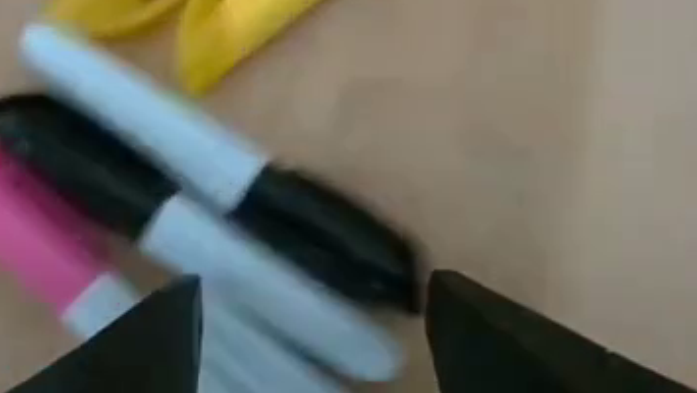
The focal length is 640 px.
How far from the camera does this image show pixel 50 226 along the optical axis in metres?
0.11

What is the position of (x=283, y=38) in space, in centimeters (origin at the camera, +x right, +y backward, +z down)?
(-1.3, -12.5, -3.1)

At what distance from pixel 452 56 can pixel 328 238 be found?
0.04 m

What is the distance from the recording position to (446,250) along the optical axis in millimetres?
129

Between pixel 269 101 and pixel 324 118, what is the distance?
0.037ft

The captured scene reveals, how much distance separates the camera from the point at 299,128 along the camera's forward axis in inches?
4.93

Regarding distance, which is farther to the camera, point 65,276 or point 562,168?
point 562,168

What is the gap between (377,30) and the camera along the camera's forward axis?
5.02 inches

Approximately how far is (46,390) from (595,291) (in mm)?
106

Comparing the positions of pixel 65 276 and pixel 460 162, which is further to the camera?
pixel 460 162

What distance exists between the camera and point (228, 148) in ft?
0.37

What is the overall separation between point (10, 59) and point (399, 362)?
9.6cm

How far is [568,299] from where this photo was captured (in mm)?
132

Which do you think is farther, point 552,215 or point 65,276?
point 552,215

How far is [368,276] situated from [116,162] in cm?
5.0

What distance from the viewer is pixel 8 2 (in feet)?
0.38

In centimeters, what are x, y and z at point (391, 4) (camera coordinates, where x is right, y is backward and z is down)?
(0.8, -12.8, -3.8)

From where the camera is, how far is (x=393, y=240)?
119mm

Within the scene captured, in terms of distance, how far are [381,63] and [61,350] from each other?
84 mm

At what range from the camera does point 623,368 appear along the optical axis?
0.08 m

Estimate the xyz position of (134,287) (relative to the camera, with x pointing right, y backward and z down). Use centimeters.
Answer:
(-4.1, -11.9, 1.8)
